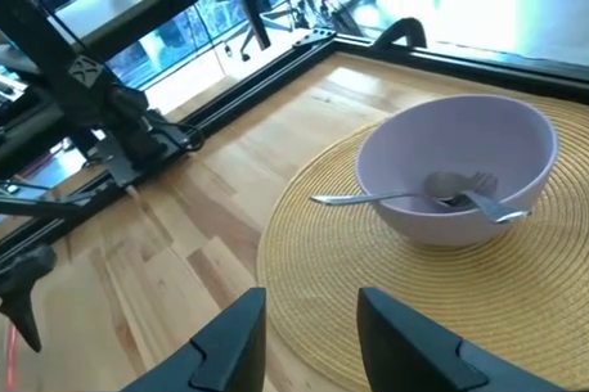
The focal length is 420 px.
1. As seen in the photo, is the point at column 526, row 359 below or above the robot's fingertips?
Below
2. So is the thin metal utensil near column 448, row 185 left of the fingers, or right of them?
Right
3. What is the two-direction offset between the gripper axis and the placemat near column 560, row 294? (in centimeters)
Right 18.5 cm and down 8.6 cm
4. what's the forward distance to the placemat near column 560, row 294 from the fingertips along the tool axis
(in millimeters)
160 mm
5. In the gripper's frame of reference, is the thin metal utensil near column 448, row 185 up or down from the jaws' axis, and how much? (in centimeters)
Down 3.6 cm
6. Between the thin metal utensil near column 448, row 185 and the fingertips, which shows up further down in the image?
The fingertips
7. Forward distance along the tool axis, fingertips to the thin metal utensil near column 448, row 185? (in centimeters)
27.3 cm
